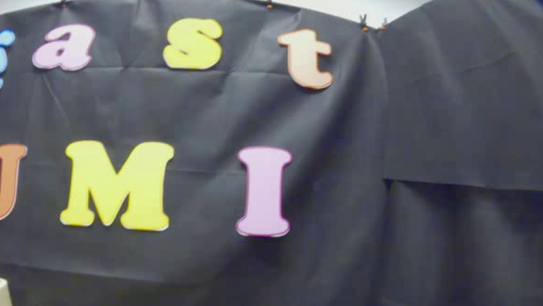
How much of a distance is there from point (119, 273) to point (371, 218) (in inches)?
34.60

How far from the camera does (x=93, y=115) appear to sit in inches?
33.85

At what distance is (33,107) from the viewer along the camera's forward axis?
78.0 centimetres

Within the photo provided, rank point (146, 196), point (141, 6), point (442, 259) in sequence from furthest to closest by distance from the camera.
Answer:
point (141, 6)
point (146, 196)
point (442, 259)

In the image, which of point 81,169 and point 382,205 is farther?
point 382,205

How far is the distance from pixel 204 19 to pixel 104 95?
1.653 ft

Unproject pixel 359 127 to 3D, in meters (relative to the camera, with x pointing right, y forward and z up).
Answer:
(0.317, 1.052, 0.117)

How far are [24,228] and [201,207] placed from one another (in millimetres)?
611

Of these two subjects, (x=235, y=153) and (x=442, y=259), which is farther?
(x=235, y=153)

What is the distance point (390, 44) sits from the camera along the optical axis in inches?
42.87

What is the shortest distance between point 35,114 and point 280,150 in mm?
836

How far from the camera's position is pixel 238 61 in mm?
1025

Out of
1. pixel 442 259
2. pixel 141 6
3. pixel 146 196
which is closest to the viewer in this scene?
pixel 442 259

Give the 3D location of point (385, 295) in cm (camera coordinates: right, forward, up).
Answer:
(42.7, 87.8, -50.8)

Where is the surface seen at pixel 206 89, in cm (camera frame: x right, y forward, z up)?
(-20.5, 97.7, 24.9)

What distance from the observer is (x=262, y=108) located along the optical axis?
996 mm

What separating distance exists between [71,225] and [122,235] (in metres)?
0.178

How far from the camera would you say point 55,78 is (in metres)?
0.835

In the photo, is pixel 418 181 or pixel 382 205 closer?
pixel 418 181

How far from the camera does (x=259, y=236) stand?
35.72 inches

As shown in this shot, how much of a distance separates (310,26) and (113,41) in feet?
2.437

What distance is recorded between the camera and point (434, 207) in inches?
32.26

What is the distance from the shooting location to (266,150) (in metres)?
0.961
